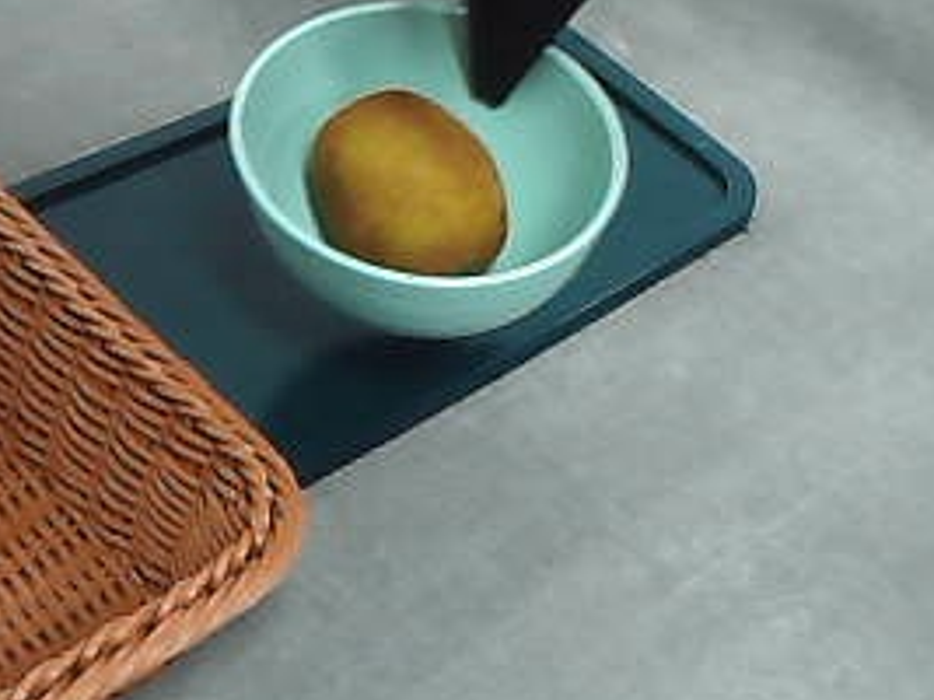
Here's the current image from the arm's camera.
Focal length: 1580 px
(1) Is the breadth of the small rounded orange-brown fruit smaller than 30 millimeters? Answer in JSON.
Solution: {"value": false}
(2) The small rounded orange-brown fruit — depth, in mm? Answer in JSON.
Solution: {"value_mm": 526}
